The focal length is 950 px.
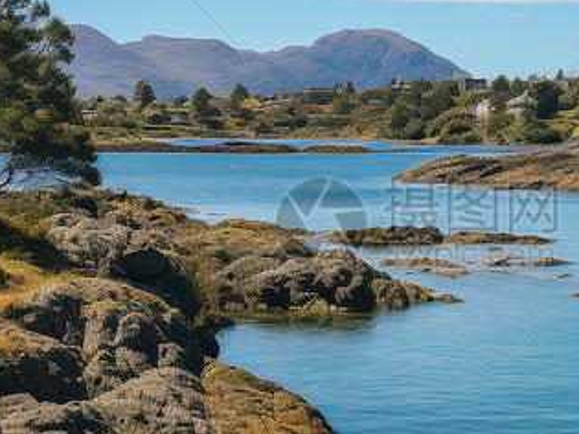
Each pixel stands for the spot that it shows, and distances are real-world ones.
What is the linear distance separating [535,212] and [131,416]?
61571 mm

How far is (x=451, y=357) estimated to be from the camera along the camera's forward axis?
28.7m

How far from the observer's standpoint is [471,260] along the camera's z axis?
48.4 meters

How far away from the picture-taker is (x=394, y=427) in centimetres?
2193

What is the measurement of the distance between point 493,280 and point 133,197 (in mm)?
28574

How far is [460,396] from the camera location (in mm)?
24383

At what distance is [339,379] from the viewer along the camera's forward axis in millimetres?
26510

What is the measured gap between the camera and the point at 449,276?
43.6 meters

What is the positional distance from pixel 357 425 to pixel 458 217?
50453 mm

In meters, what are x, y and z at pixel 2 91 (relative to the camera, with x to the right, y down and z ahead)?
(-11.16, -4.97, 39.41)

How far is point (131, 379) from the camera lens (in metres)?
20.5

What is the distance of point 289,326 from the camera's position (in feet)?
113

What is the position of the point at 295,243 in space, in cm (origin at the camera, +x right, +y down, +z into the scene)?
(35, 117, 4136)

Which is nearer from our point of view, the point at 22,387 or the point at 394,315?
the point at 22,387

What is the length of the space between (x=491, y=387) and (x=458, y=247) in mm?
28564

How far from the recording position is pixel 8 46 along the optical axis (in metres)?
39.8

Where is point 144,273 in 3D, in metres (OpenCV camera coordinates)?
(-4.76, 1.90, 32.77)

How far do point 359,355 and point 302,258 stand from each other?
1081cm

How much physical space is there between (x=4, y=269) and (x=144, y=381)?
8.67 meters
